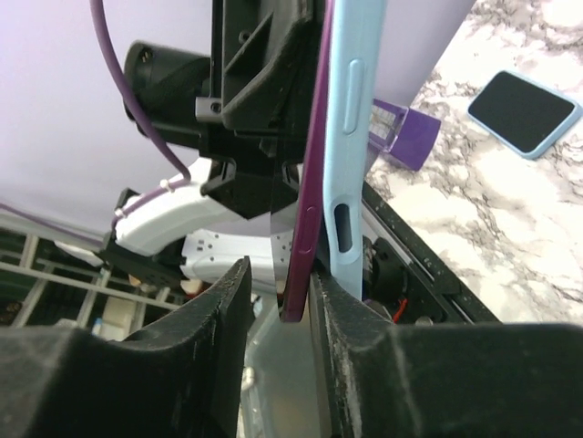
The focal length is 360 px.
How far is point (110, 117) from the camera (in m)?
0.596
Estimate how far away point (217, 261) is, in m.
0.480
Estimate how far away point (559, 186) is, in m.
0.389
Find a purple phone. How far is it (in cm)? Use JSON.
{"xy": [308, 219], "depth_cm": 11.1}
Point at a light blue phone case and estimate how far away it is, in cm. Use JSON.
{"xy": [357, 20], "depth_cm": 7.6}
